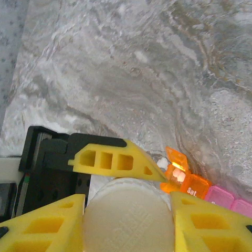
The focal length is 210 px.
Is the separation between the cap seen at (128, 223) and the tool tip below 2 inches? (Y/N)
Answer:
Y.
